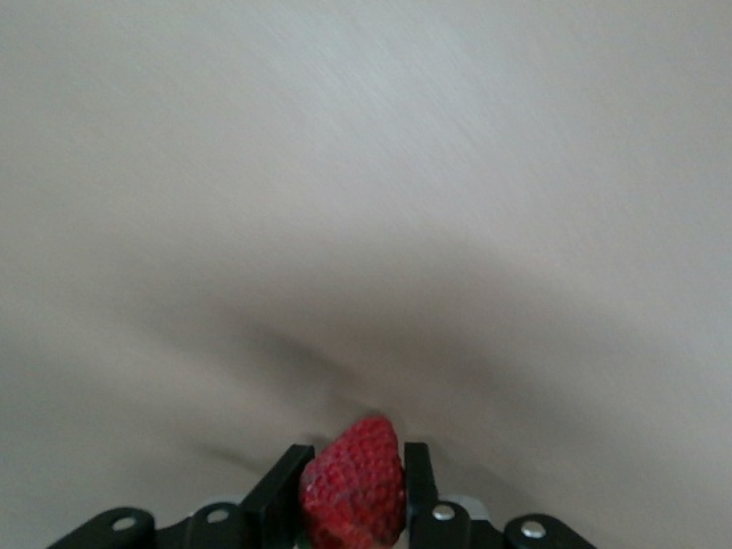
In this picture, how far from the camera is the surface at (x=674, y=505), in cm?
Roughly 16.0 centimeters

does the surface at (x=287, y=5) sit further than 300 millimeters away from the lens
No

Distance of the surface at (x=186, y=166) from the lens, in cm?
Roughly 15.7 centimeters

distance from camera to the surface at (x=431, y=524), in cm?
Roughly 11.0 centimeters

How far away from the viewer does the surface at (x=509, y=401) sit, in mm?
Roughly 160 millimeters

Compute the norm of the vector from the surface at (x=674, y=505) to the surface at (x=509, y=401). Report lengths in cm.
Roughly 6.4 centimeters

